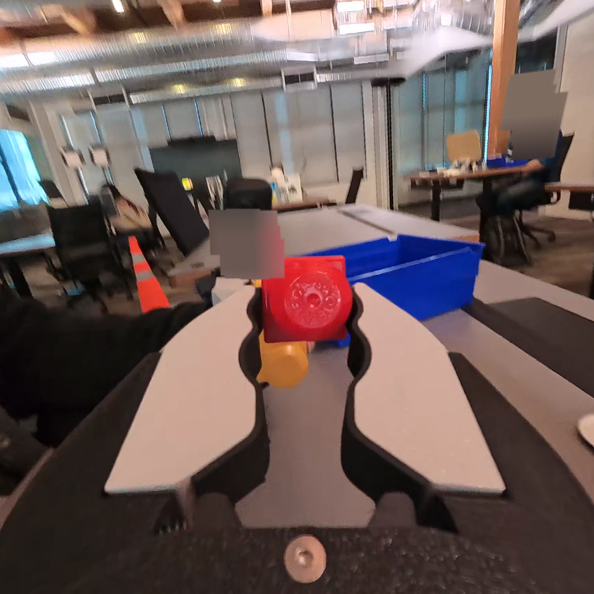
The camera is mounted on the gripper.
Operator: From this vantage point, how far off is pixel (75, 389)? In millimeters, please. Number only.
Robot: 385
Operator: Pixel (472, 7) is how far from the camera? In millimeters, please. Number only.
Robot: 4488
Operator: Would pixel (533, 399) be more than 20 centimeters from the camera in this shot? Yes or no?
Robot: yes
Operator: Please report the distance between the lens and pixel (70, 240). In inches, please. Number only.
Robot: 127
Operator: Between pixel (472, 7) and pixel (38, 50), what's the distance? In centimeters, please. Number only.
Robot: 559
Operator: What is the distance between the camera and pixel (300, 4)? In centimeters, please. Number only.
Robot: 506
